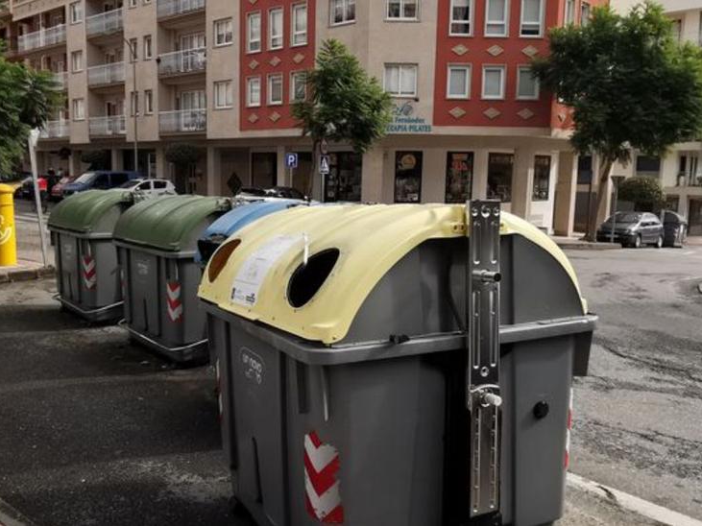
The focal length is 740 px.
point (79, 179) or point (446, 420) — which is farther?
point (79, 179)

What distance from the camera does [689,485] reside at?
4980mm

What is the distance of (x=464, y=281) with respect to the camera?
3387 millimetres

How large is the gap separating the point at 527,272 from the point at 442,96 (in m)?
27.0

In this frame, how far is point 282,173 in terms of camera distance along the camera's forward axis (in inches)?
1387

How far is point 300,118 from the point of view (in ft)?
89.8

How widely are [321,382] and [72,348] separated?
546 cm

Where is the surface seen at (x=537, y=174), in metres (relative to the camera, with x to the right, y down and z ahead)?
(8.29, -3.98, 33.92)

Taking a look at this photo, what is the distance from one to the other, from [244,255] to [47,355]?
440 centimetres

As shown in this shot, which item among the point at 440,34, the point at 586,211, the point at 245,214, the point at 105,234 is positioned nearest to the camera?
the point at 245,214

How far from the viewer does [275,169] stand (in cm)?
3696

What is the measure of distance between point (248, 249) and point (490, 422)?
161cm

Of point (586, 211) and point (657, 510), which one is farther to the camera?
point (586, 211)

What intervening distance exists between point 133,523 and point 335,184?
99.0ft

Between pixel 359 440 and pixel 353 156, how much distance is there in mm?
30305

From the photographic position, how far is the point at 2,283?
11690 millimetres

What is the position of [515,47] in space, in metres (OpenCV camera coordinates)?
(6.44, -8.53, 29.86)

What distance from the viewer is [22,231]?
2092 centimetres

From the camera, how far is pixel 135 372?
690 cm

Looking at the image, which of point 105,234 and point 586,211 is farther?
point 586,211

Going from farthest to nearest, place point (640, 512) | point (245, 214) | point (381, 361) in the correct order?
point (245, 214) > point (640, 512) > point (381, 361)

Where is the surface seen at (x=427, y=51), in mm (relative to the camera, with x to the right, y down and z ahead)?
(2991, -8361, 29500)

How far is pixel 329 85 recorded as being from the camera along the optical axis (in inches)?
1041
